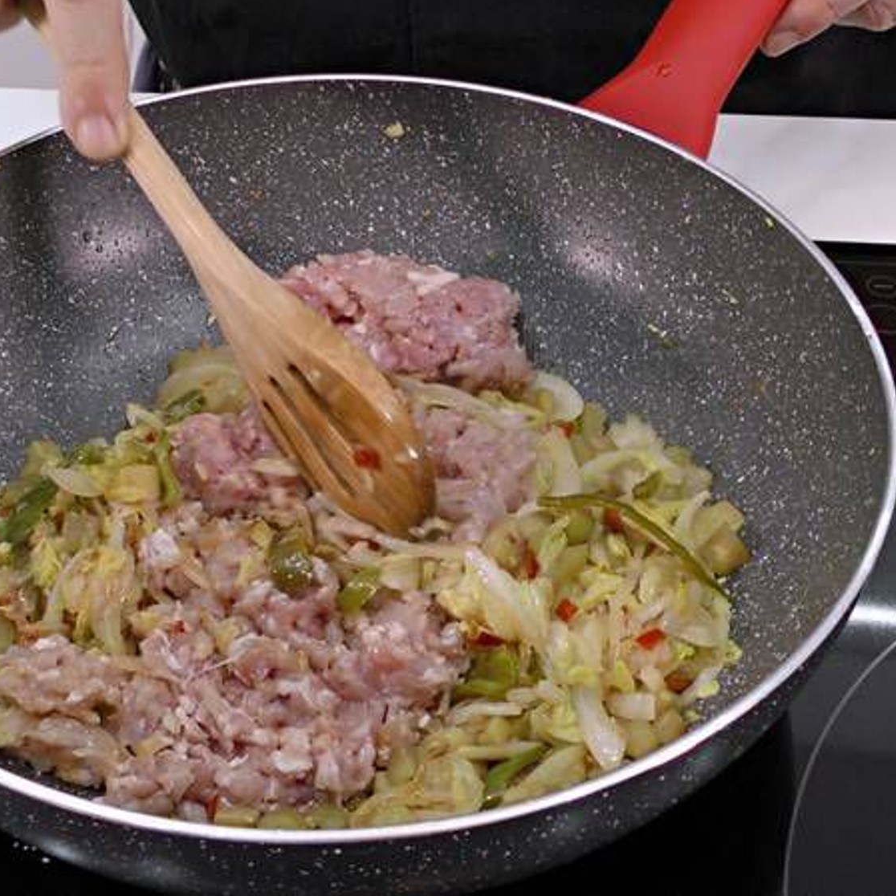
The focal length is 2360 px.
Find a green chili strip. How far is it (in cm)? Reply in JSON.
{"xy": [643, 527], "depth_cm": 65.7}
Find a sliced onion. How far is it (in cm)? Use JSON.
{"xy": [511, 601], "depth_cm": 63.5}
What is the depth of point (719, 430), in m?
0.70
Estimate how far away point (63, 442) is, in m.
0.73
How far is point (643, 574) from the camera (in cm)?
65.4
